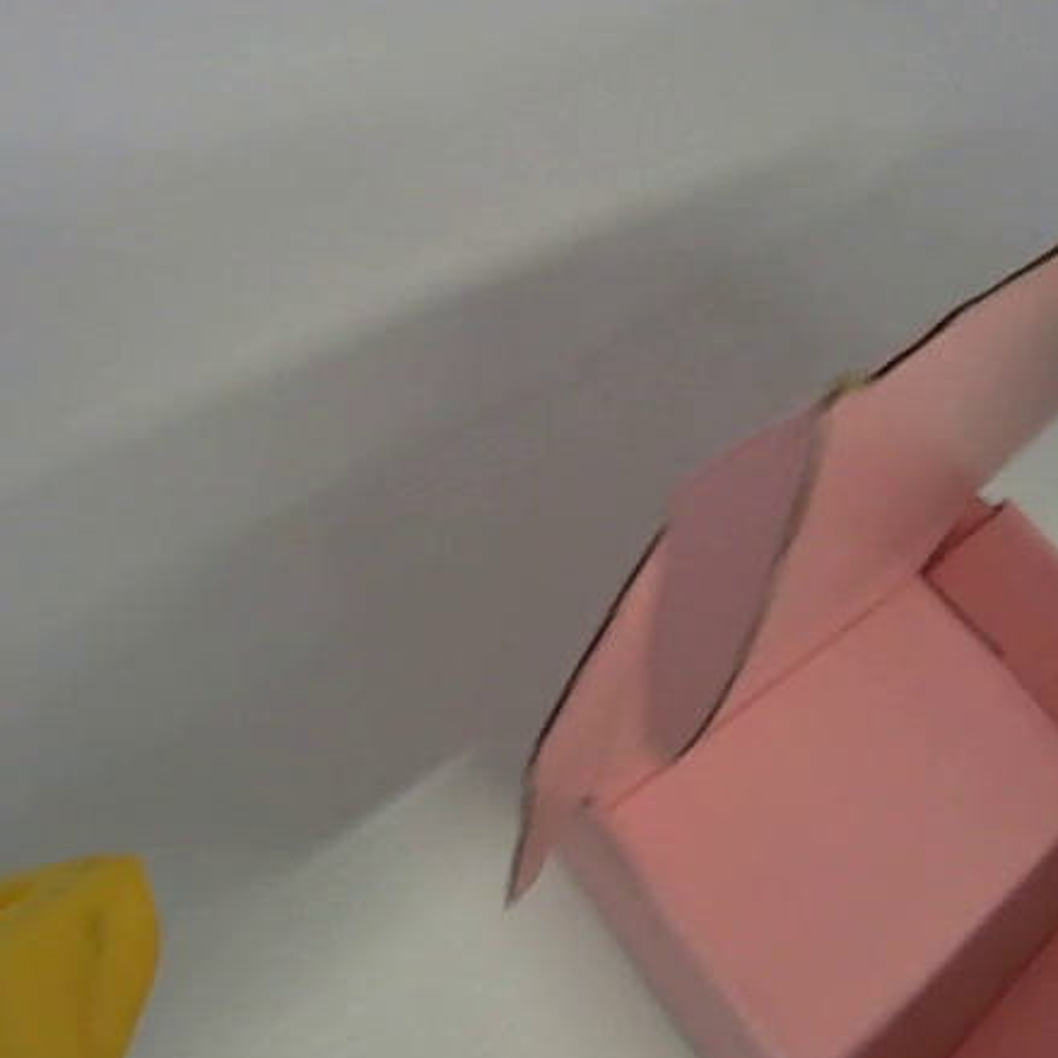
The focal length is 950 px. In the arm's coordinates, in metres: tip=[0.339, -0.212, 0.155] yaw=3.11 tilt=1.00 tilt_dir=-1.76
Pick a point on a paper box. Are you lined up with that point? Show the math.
Paper box: pixel (854, 760)
Going straight down, the gripper lands at: (478, 1009)
Error right in the image: about 0.098 m
Error up in the image: about 0.064 m
Image right, in the arm's axes = (cos(yaw), sin(yaw)) = (cos(3.11), sin(3.11)) = (-1.000, 0.032)
Image up, in the arm's axes = (-sin(yaw), cos(yaw)) = (-0.032, -1.000)
Move = error right * image right + error up * image up = 0.098 * (-1.000, 0.032) + 0.064 * (-0.032, -1.000) = (-0.100, -0.061) m
New position = tip + move = (0.339, -0.212) + (-0.100, -0.061) = (0.239, -0.273) m
Length of the move = sqrt((-0.100)^2 + (-0.061)^2) = 0.117 m
Lined up (within 0.02 m)? 0.117 >= 0.02, so no
